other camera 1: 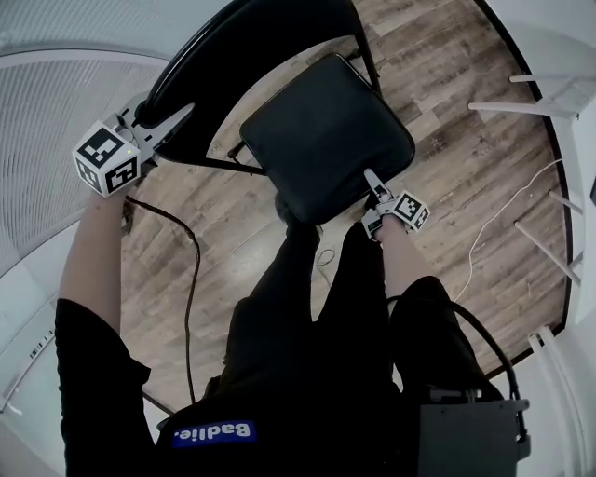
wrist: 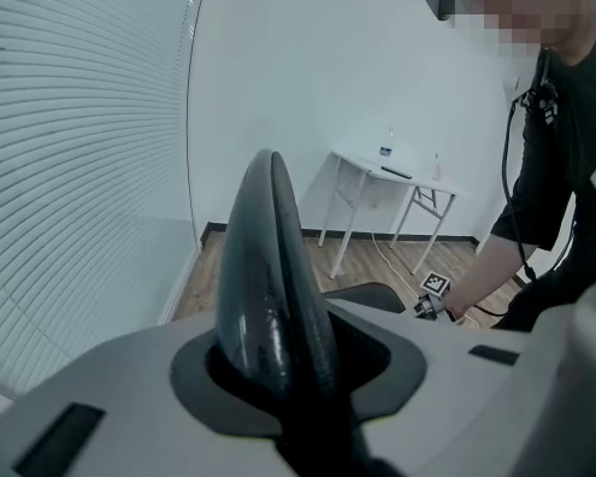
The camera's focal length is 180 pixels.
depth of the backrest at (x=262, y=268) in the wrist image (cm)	8
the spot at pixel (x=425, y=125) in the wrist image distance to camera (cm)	116
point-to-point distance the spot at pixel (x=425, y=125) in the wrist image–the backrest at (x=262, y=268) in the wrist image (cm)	179
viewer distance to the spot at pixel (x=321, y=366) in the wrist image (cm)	7
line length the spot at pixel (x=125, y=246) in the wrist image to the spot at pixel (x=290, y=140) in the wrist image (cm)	109
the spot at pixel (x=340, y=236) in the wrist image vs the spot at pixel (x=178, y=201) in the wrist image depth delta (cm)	82
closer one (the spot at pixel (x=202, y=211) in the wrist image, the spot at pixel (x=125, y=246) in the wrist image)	spot at pixel (x=125, y=246) in the wrist image
